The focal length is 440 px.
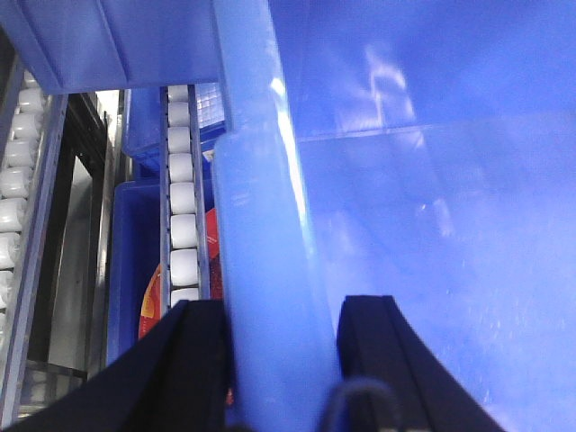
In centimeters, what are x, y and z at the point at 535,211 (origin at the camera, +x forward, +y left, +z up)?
(30.2, -17.3, -1.0)

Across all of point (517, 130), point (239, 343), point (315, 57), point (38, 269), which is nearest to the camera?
point (239, 343)

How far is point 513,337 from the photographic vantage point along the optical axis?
271 mm

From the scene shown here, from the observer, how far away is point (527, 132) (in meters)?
0.325

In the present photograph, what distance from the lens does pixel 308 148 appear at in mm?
342

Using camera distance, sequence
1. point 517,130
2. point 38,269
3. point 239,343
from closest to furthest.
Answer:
point 239,343, point 517,130, point 38,269

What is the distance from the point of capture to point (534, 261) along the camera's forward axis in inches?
11.32

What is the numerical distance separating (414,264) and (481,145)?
105 mm

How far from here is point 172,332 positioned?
9.3cm

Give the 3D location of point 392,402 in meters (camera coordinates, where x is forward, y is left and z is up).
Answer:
(0.071, -0.018, -0.033)

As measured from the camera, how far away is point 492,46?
26.0 cm

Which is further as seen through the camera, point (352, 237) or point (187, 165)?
point (187, 165)

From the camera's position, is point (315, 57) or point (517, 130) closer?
point (315, 57)

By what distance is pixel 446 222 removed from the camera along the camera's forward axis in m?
0.298

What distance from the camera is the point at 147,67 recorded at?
1.481 ft

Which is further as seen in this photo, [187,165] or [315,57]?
[187,165]

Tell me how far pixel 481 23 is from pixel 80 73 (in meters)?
0.369

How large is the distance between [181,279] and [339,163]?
0.571 feet

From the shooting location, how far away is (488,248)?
11.46 inches

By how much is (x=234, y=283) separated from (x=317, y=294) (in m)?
0.017

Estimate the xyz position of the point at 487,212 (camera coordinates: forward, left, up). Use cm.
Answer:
(30.2, -14.1, -1.1)

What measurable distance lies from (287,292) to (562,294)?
0.262 meters

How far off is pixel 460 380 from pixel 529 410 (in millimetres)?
41
